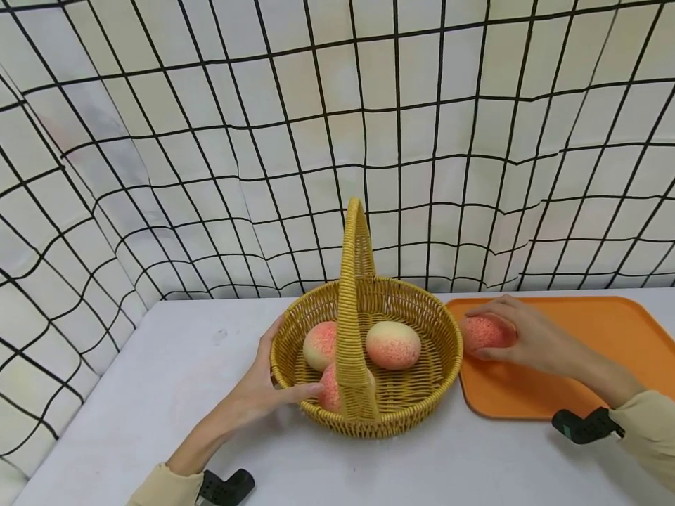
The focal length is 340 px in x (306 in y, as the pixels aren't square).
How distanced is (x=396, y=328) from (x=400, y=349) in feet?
0.112

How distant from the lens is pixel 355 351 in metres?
0.283

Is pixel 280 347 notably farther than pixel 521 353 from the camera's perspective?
Yes

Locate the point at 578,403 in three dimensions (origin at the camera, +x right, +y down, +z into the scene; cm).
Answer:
(29.6, 20.6, 42.0)

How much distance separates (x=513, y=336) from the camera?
17.76 inches

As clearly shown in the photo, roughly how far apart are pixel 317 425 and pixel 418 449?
12.8cm

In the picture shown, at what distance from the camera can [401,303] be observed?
21.92 inches

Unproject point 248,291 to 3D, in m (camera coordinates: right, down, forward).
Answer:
(-0.183, 0.087, 0.704)

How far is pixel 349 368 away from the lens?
288mm

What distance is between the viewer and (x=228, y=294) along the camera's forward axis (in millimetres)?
709

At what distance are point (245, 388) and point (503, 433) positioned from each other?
31.6 centimetres

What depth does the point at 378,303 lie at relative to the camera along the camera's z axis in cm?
57.9

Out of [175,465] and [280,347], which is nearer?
[175,465]

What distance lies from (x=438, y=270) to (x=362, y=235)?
222mm

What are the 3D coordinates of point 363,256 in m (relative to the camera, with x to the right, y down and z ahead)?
(0.039, 0.007, 0.522)

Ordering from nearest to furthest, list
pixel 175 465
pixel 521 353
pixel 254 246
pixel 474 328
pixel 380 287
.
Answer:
1. pixel 175 465
2. pixel 521 353
3. pixel 474 328
4. pixel 380 287
5. pixel 254 246

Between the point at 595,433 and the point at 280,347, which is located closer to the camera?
the point at 595,433

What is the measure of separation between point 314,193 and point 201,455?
403 millimetres

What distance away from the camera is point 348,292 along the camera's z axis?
0.281 metres

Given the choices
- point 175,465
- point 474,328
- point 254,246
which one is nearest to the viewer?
point 175,465

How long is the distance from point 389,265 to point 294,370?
10.65 inches

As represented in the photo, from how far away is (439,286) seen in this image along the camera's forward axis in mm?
660

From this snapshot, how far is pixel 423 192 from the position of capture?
53.8cm
